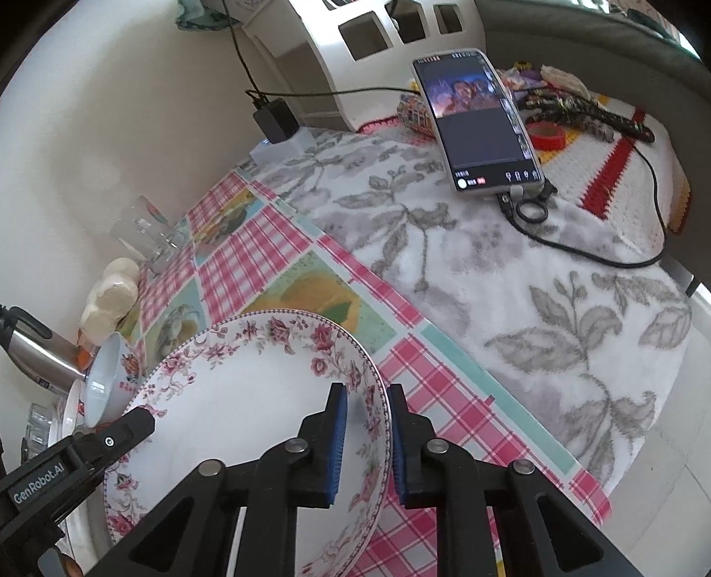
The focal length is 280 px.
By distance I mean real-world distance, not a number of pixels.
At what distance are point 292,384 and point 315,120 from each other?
20.78 inches

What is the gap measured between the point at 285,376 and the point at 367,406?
0.061 metres

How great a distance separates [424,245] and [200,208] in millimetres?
455

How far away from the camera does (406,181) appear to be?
0.815 ft

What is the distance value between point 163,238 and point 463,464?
0.471 metres

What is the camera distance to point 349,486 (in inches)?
3.96

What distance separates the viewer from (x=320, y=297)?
0.675 feet

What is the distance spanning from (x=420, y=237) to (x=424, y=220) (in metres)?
0.019

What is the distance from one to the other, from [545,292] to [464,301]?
52 mm

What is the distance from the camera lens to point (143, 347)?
0.942ft

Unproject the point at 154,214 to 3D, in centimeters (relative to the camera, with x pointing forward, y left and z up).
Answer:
(35.8, 31.7, 12.6)

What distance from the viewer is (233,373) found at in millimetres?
168

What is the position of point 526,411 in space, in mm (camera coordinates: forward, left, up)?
(110, -83, -58)

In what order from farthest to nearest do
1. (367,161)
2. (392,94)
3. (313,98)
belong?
(313,98)
(392,94)
(367,161)

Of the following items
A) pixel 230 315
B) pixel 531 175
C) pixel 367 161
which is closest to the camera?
pixel 531 175

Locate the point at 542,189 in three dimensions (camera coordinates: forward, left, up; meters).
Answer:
(0.177, -0.144, 0.081)

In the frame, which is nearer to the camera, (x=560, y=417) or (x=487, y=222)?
(x=560, y=417)

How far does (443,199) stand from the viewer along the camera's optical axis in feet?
0.708

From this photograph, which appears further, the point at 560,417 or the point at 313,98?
the point at 313,98

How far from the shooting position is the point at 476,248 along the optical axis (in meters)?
0.179

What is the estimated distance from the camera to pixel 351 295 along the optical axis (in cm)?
19.6

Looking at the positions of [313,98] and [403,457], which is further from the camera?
[313,98]

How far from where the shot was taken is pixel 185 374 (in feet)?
0.546
